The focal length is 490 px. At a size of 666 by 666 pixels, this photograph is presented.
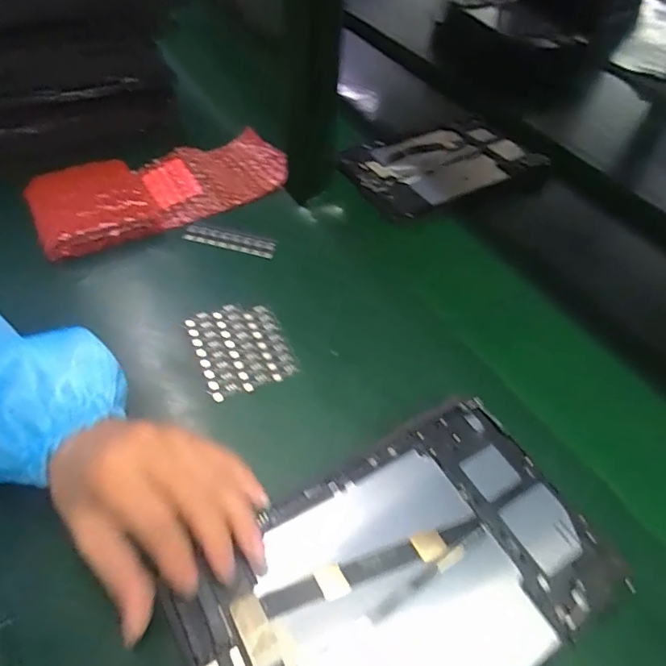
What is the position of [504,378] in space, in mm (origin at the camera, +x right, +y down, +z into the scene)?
(145, 38, 415)

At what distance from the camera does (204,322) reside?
17.03 inches

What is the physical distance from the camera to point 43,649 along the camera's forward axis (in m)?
0.278

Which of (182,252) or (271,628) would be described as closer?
(271,628)

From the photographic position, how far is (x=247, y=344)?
42.1 cm

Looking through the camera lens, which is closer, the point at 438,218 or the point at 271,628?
the point at 271,628

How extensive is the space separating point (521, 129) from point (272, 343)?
48.4cm

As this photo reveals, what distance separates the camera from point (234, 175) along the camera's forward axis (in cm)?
57.2

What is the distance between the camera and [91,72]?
0.543 metres

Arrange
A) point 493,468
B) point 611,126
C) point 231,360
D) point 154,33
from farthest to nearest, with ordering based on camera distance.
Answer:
point 611,126 → point 154,33 → point 231,360 → point 493,468

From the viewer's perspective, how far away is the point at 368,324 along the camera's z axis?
45.6 cm

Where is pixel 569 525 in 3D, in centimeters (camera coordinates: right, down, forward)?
(14.8, 12.1, 30.8)

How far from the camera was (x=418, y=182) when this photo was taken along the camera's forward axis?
57.4 cm

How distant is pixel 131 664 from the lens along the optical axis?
0.929ft

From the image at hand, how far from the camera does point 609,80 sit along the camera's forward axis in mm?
849

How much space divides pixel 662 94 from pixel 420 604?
89.8 cm

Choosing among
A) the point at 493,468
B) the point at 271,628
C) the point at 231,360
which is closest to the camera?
the point at 271,628

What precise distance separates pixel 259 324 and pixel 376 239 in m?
0.170

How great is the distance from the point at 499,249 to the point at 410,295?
129 millimetres

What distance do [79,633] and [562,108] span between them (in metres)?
0.937

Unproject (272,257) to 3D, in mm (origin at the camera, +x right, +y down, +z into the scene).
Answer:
(-61, -77, 500)

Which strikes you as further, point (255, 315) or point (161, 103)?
point (161, 103)

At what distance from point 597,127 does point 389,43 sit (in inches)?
15.19
